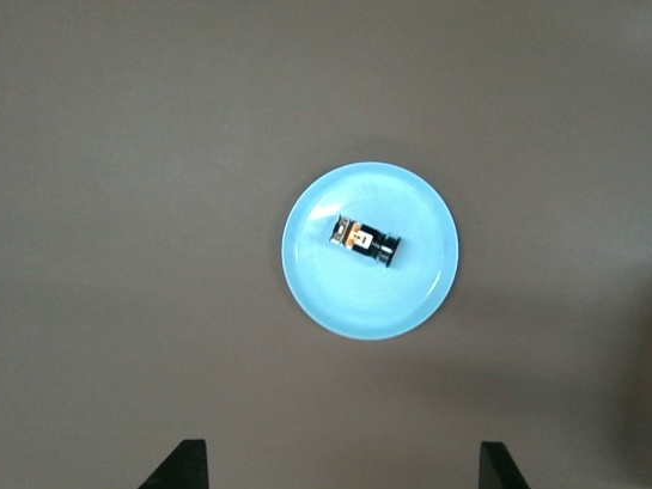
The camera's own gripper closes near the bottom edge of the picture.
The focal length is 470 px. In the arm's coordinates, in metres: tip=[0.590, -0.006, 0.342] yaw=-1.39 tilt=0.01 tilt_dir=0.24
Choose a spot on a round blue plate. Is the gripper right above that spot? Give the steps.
Round blue plate: at (371, 301)
Spot straight below the gripper: (363, 326)
Offset right in the image ≈ 0.009 m
Offset up in the image ≈ 0.026 m
Image right, in the arm's axes = (cos(yaw), sin(yaw)) = (cos(-1.39), sin(-1.39)) = (0.180, -0.984)
Image up, in the arm's axes = (-sin(yaw), cos(yaw)) = (0.984, 0.180)
Move = offset right × image right + offset up × image up = 0.009 × (0.180, -0.984) + 0.026 × (0.984, 0.180) = (0.027, -0.004) m
Goal = tip + move = (0.590, -0.006) + (0.027, -0.004) = (0.617, -0.010) m
Distance to move = √(0.027² + (-0.004)²) = 0.027 m
Lined up (within 0.02 m)? 0.027 ≥ 0.02, so no
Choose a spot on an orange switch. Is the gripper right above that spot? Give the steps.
Orange switch: at (366, 240)
Spot straight below the gripper: (363, 326)
Offset right in the image ≈ 0.005 m
Offset up in the image ≈ 0.091 m
Image right, in the arm's axes = (cos(yaw), sin(yaw)) = (cos(-1.39), sin(-1.39)) = (0.180, -0.984)
Image up, in the arm's axes = (-sin(yaw), cos(yaw)) = (0.984, 0.180)
Move = offset right × image right + offset up × image up = 0.005 × (0.180, -0.984) + 0.091 × (0.984, 0.180) = (0.090, 0.011) m
Goal = tip + move = (0.590, -0.006) + (0.090, 0.011) = (0.680, 0.005) m
Distance to move = √(0.090² + 0.011²) = 0.091 m
Lined up (within 0.02 m)? 0.091 ≥ 0.02, so no
